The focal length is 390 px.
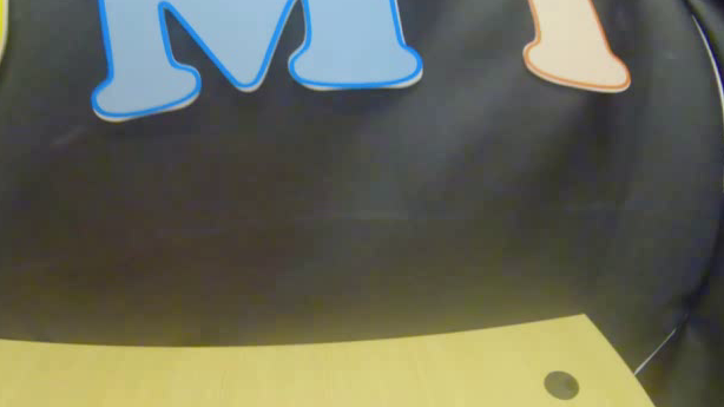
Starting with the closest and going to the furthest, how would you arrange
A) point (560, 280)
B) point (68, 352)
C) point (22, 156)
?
point (22, 156), point (68, 352), point (560, 280)

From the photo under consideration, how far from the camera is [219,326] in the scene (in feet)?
1.02

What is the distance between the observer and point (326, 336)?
1.089ft

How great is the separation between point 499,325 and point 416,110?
0.25m

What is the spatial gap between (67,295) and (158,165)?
180 mm

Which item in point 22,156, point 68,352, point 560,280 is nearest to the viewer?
point 22,156

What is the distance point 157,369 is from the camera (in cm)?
25.5

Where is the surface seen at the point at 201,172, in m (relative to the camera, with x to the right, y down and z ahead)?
(-0.120, -0.030, 0.270)

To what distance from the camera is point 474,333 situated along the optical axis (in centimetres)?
33.0

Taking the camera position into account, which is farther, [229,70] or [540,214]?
[540,214]

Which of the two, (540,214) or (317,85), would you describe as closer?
(317,85)

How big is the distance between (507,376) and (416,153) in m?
0.22

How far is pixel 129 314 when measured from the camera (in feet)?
0.95

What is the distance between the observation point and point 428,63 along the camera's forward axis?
0.28 m

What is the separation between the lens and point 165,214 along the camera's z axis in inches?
10.73

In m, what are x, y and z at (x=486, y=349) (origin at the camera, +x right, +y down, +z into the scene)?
(0.119, 0.139, 0.306)

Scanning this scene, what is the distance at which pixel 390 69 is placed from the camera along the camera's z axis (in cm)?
27.5

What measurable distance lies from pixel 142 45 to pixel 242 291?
248mm

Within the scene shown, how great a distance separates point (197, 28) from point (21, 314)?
369mm

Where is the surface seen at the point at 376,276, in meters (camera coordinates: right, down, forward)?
(0.014, 0.071, 0.324)

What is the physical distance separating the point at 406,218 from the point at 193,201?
0.563 ft

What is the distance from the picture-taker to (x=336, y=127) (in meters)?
0.28
